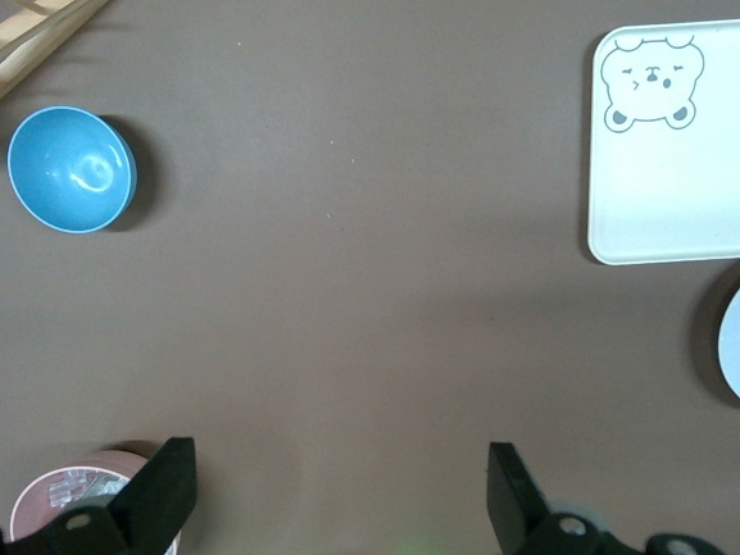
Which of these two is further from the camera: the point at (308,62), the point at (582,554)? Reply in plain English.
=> Out of the point at (308,62) and the point at (582,554), the one further from the camera is the point at (308,62).
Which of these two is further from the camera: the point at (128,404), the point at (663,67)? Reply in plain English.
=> Out of the point at (128,404) and the point at (663,67), the one further from the camera is the point at (128,404).
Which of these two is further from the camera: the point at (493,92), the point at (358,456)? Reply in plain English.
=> Out of the point at (493,92) and the point at (358,456), the one further from the camera is the point at (358,456).
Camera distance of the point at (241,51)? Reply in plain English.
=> From where the picture was taken, the point at (241,51) is about 56.3 centimetres away.
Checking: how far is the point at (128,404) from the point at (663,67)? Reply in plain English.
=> In the real scene, the point at (128,404) and the point at (663,67) are separated by 77.2 centimetres, point to point.
